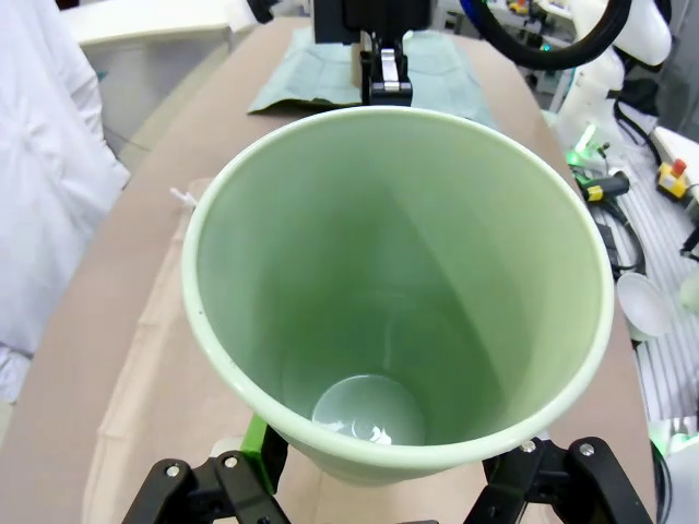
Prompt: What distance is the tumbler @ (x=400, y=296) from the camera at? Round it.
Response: Approx. 16 centimeters.

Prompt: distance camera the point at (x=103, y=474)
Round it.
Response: Approx. 24 centimeters.

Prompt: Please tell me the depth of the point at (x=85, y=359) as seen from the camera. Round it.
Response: Approx. 29 centimeters.

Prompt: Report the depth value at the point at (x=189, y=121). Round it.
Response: Approx. 53 centimeters.

